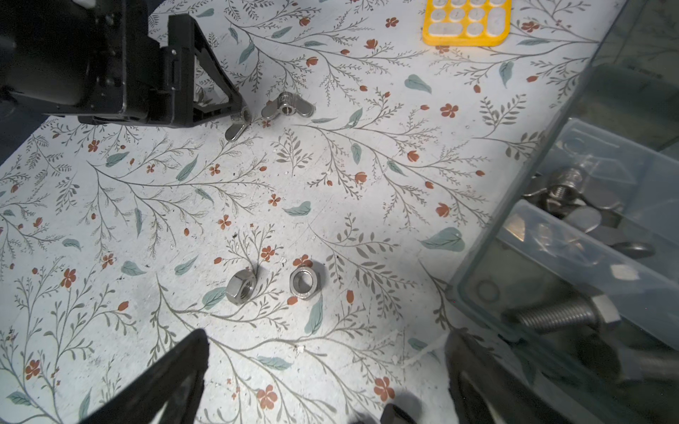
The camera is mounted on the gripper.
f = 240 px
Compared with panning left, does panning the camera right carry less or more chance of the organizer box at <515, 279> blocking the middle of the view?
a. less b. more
b
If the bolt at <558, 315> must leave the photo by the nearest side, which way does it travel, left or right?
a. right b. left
a
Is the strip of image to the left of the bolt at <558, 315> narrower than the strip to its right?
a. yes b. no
b
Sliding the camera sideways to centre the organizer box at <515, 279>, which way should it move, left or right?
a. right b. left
a
